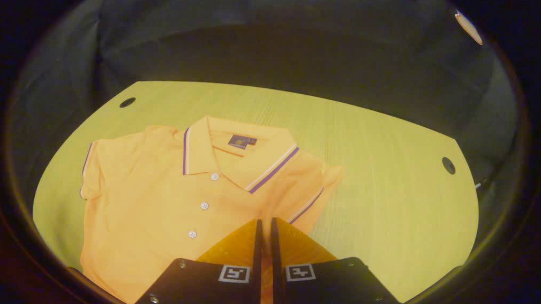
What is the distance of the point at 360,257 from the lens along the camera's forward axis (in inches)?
5.42

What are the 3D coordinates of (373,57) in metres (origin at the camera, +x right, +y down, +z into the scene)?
(0.216, -0.219, 0.253)

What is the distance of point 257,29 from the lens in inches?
10.88

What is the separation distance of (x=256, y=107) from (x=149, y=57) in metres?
0.457

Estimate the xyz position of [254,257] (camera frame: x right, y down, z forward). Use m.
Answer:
(-0.009, 0.072, 0.085)

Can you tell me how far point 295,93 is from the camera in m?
0.405

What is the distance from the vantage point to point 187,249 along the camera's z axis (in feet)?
0.457

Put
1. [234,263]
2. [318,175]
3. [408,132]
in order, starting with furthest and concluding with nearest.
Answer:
[408,132] → [318,175] → [234,263]

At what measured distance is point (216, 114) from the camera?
1.075 feet

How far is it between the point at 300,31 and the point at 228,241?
0.391 meters

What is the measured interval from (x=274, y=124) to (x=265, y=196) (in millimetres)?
165

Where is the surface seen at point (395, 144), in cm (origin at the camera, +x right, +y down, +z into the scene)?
(25.4, -1.4, 28.0)

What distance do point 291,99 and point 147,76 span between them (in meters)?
0.539

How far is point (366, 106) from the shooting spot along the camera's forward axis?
1.200ft

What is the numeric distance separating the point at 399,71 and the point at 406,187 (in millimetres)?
272

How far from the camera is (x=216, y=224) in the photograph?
6.57 inches

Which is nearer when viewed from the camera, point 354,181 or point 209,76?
point 354,181

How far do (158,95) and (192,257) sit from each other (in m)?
0.471

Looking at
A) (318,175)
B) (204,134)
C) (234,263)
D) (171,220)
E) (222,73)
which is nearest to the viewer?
(234,263)

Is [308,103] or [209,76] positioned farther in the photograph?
[209,76]

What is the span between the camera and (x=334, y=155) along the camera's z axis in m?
0.259

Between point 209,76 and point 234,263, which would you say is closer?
point 234,263

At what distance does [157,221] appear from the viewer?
0.516ft
